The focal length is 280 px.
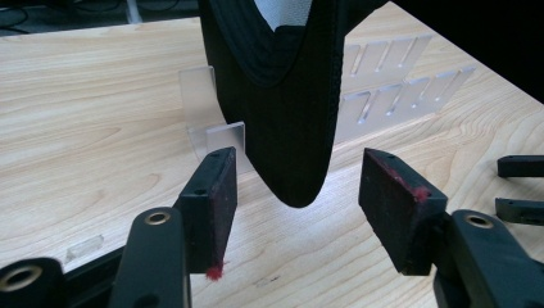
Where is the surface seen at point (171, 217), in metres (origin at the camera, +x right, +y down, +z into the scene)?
(-0.025, 0.015, 0.068)

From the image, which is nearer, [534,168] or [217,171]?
[217,171]

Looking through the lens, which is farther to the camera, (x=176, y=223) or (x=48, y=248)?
(x=48, y=248)

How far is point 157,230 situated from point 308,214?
241 mm

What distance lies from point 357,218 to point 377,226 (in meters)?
0.21

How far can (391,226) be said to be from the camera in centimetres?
8.4

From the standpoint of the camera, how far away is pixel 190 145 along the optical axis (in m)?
0.33

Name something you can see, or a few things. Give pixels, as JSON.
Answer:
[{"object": "clear stand", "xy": [205, 107]}, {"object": "black cap", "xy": [282, 109]}]

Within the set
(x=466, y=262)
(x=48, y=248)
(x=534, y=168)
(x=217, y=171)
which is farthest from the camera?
(x=534, y=168)

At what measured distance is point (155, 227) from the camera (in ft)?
0.21

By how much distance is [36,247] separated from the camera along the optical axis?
21.9 cm

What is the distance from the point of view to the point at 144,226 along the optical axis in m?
0.06

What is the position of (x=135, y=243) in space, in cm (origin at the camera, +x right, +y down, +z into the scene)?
(-2.9, 1.9, 5.9)

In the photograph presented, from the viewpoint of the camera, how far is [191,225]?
7.5 centimetres

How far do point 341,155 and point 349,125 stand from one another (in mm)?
41

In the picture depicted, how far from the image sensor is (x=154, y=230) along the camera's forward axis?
0.06 metres

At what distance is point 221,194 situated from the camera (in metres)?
0.08

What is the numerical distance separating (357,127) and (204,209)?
0.30m
